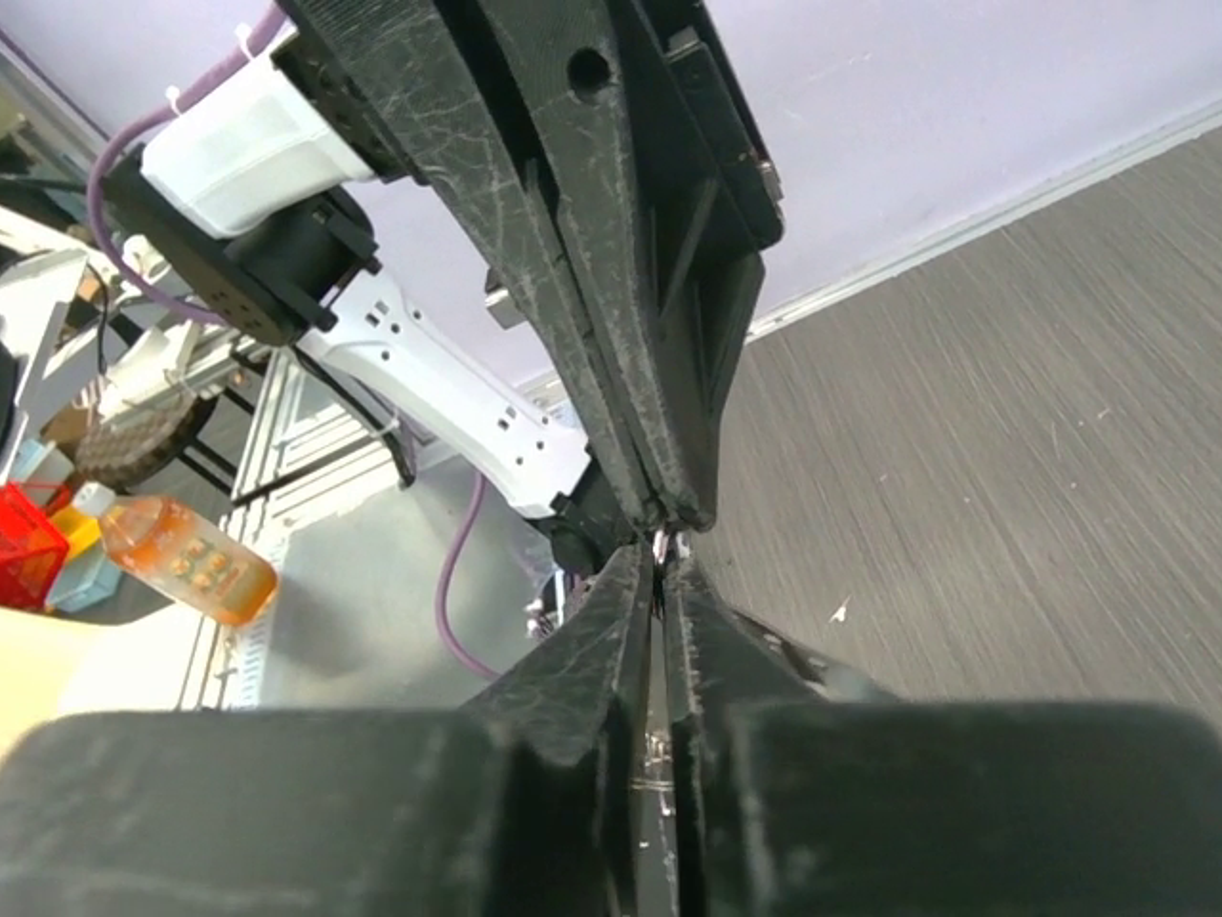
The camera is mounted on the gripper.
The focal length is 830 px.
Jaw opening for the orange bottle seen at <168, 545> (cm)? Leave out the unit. 7.8
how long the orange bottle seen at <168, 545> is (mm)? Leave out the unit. 208
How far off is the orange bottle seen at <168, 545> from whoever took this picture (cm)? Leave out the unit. 79.1
